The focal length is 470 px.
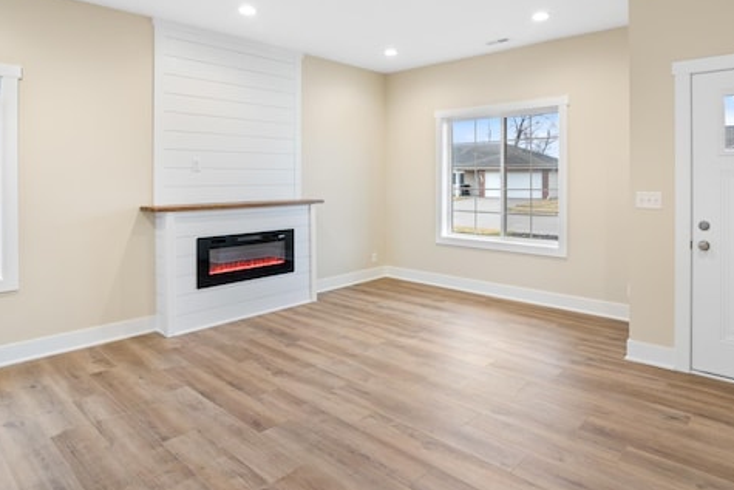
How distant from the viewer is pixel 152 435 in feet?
8.87

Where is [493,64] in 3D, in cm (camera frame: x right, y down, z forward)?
(147, -211, 531)

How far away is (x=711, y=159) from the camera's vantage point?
3.14 m

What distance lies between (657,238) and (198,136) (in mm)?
4124

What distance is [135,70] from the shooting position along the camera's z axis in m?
4.20

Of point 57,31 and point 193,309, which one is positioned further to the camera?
point 193,309

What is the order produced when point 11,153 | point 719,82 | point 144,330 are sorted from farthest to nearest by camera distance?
point 144,330 → point 11,153 → point 719,82

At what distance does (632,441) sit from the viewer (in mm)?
2491

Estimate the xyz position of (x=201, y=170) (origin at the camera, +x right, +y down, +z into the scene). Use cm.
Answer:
(-163, -75, 472)

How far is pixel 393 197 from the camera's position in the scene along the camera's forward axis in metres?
6.59

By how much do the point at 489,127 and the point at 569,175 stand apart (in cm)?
124

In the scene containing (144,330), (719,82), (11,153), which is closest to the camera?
(719,82)

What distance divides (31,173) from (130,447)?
7.87ft

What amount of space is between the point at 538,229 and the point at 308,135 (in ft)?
9.57

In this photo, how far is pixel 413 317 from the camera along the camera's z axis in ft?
15.6

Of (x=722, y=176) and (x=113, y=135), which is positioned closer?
(x=722, y=176)

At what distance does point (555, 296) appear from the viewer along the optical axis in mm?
5033

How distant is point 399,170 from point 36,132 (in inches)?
160

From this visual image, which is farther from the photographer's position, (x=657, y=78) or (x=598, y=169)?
(x=598, y=169)

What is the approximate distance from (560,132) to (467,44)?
138 cm

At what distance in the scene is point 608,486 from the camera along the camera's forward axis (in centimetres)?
215

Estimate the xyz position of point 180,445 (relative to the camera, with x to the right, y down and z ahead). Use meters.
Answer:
(-0.97, 1.03, 2.59)

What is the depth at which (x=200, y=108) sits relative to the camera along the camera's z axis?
465cm
